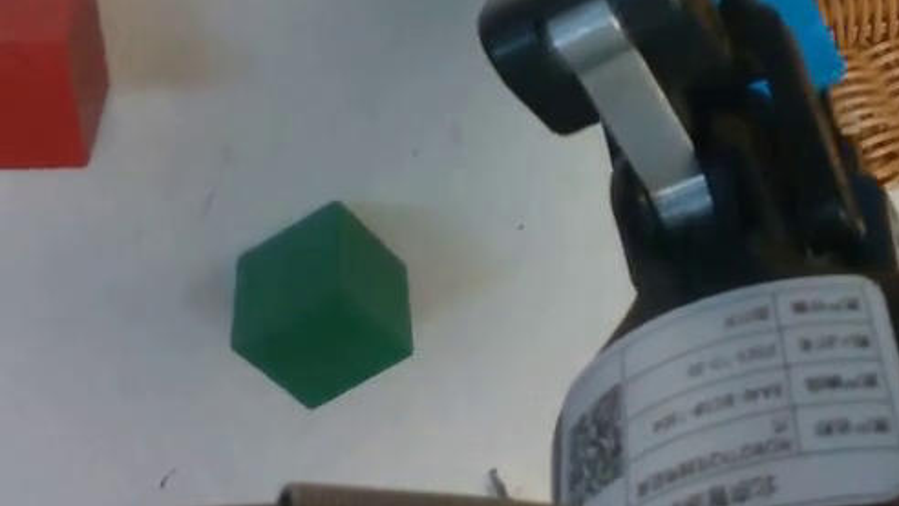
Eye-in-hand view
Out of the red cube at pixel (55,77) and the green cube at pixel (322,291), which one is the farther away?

I think the green cube.

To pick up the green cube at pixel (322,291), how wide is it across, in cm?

Around 7.5 centimetres, I'd say.

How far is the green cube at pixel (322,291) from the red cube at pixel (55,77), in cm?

Estimated: 12.4 centimetres.

